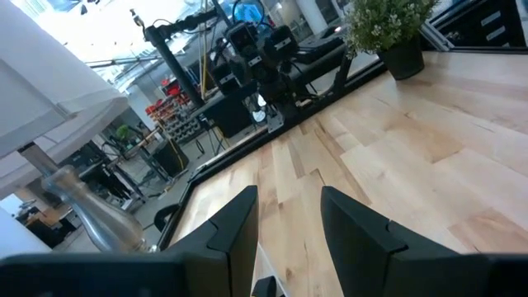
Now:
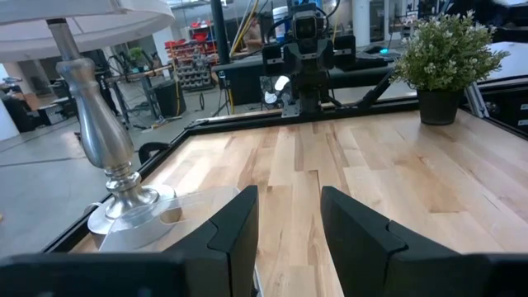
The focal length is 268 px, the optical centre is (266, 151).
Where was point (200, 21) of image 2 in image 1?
[168, 76]
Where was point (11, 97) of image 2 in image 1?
[32, 220]
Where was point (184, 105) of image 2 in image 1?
[185, 157]
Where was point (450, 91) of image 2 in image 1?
[407, 41]
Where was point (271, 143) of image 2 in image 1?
[268, 160]
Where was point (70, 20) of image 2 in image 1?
[40, 139]
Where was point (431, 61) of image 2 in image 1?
[375, 23]
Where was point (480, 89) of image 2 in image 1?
[435, 26]
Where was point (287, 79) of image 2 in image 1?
[259, 96]
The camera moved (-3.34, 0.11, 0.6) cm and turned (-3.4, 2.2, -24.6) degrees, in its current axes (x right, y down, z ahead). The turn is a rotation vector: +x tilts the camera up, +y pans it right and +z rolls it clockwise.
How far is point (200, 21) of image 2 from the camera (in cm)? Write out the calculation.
In image 1: (168, 76)
Lens distortion: small
With the camera's turn undone = (168, 76) rotated by (3.4, -2.2, 24.6) degrees = (199, 20)
Shift in x = 199 - 200 = -1 px, too small to triangulate
Estimated depth ~ 424.4 cm
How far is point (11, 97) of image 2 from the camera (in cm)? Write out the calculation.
In image 1: (32, 220)
Lens distortion: small
With the camera's turn undone = (32, 220) rotated by (3.4, -2.2, 24.6) degrees = (10, 97)
Shift in x = 10 - 11 = -1 px, too small to triangulate
Estimated depth ~ 384.7 cm
